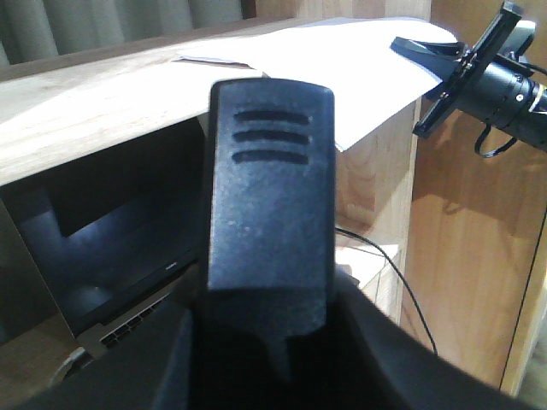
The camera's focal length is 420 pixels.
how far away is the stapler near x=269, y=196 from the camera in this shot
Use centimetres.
~9.8 cm
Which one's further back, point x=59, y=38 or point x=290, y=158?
point x=59, y=38
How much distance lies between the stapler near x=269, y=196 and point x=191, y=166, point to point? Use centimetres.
~56.0 cm
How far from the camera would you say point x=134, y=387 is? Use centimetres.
~6.3 cm
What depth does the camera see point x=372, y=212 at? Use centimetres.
~72.0 cm
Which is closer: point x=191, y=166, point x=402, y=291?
point x=191, y=166
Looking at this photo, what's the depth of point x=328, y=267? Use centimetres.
~9.3 cm
